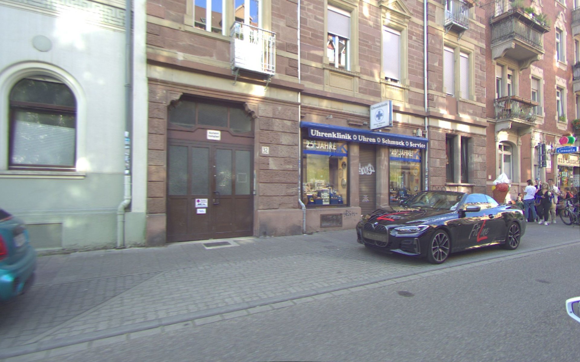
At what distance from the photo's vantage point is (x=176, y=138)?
7.25 m

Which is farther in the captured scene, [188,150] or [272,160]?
[272,160]

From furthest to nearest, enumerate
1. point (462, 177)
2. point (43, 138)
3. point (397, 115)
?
point (462, 177) → point (397, 115) → point (43, 138)

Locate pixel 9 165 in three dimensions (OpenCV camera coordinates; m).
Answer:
(-5.63, -0.35, 5.93)

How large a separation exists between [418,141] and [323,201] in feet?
15.4

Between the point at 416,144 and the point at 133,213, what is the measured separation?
9668 millimetres

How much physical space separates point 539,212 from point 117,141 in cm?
1515

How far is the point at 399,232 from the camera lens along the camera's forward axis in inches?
225

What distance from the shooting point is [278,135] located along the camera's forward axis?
27.5 feet

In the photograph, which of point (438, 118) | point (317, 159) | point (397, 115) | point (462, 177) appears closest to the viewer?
point (317, 159)

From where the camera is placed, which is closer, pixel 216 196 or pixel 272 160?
pixel 216 196

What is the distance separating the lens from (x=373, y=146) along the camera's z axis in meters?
10.7

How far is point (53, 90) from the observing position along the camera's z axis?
9281 millimetres

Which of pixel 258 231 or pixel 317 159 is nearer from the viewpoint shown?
pixel 258 231

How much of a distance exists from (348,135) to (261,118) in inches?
120

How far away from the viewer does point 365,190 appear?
1050cm

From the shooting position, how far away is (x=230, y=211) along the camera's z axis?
312 inches

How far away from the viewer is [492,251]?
6.68m

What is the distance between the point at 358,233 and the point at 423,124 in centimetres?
734

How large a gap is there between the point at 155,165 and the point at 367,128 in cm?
671

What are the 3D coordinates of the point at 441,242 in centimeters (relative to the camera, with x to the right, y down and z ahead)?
(297, 112, 591)

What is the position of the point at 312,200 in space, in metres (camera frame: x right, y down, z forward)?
(0.62, 0.53, 9.28)

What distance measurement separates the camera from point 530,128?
1611cm
